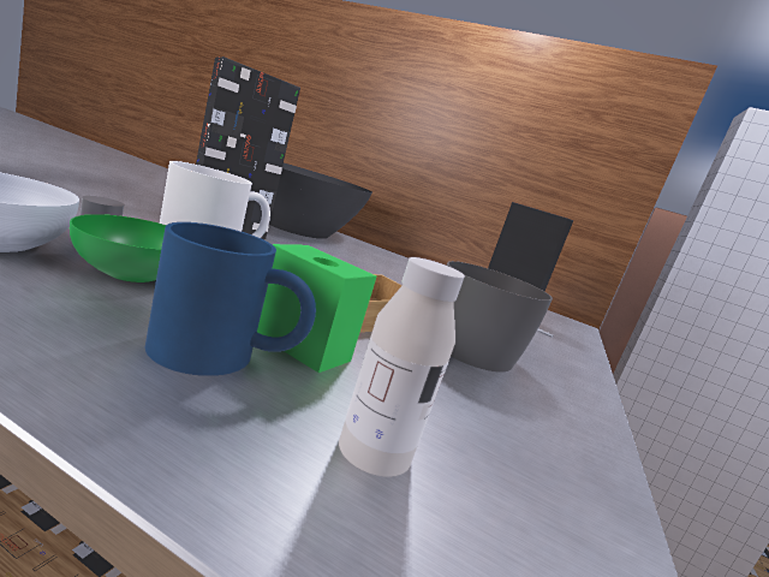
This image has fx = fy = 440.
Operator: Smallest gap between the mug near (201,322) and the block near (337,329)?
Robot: 1.9 centimetres
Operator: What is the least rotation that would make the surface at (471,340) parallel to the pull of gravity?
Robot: 10 degrees
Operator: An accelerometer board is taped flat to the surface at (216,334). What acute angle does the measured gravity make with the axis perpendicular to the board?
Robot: 90 degrees
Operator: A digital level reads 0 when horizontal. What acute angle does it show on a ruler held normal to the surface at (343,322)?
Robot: 0 degrees
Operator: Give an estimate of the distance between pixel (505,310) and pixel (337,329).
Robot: 16.8 centimetres
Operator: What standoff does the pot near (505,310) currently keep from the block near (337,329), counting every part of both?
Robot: 11.1 centimetres
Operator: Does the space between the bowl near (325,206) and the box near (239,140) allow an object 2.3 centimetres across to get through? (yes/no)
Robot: Yes
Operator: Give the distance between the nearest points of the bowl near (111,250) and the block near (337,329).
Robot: 8.6 centimetres
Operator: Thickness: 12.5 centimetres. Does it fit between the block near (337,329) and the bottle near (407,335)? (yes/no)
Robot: No
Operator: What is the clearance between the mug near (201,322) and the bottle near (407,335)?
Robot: 5.7 centimetres
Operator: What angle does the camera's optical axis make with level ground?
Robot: 14 degrees
